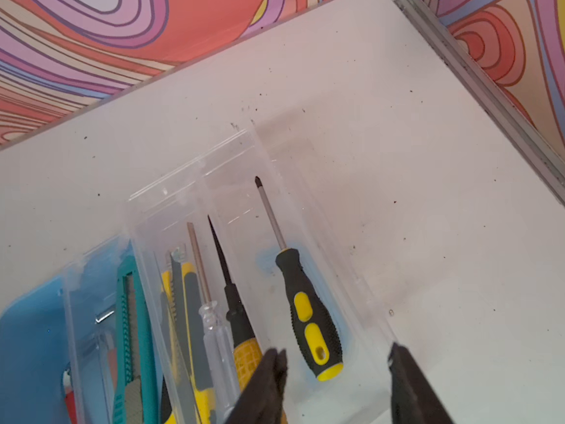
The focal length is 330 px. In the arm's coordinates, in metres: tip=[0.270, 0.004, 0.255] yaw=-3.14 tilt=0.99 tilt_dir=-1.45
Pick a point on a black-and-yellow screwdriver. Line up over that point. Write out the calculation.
Black-and-yellow screwdriver: pixel (314, 328)
Where the gripper would land: (373, 372)
Gap right in the picture ≈ -0.028 m
Gap up in the picture ≈ 0.022 m
Picture right, in the arm's axes = (cos(yaw), sin(yaw)) = (cos(-3.14), sin(-3.14)) = (-1.000, -0.002)
Picture up, in the arm's axes = (-sin(yaw), cos(yaw)) = (0.002, -1.000)
Move = gap right · picture right + gap up · picture up = -0.028 · (-1.000, -0.002) + 0.022 · (0.002, -1.000) = (0.028, -0.022) m
New position = tip + move = (0.270, 0.004) + (0.028, -0.022) = (0.298, -0.018) m
Length of the move = √(0.028² + (-0.022)²) = 0.036 m
Lined up before the move (within 0.02 m)? 0.036 ≥ 0.02, so no
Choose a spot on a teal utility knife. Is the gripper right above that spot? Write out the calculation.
Teal utility knife: pixel (135, 420)
Where the gripper would land: (373, 372)
Gap right in the picture ≈ -0.170 m
Gap up in the picture ≈ -0.029 m
Picture right, in the arm's axes = (cos(yaw), sin(yaw)) = (cos(-3.14), sin(-3.14)) = (-1.000, -0.002)
Picture up, in the arm's axes = (-sin(yaw), cos(yaw)) = (0.002, -1.000)
Move = gap right · picture right + gap up · picture up = -0.170 · (-1.000, -0.002) + (-0.029) · (0.002, -1.000) = (0.170, 0.029) m
New position = tip + move = (0.270, 0.004) + (0.170, 0.029) = (0.440, 0.033) m
Length of the move = √(0.170² + 0.029²) = 0.172 m
Lined up (within 0.02 m)? 0.172 ≥ 0.02, so no
